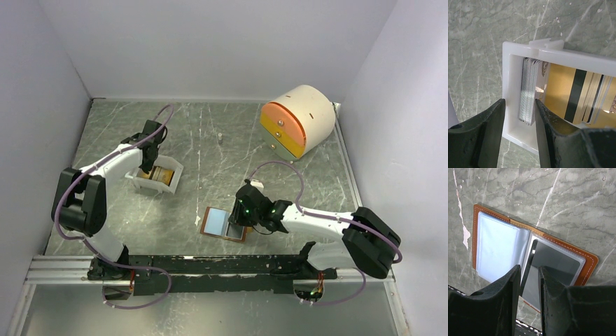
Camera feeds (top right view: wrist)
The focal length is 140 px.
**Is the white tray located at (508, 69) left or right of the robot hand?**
Left.

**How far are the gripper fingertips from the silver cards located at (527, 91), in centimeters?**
Roughly 1.6 cm.

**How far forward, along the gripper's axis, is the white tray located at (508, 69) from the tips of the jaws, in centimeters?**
Roughly 1.8 cm.

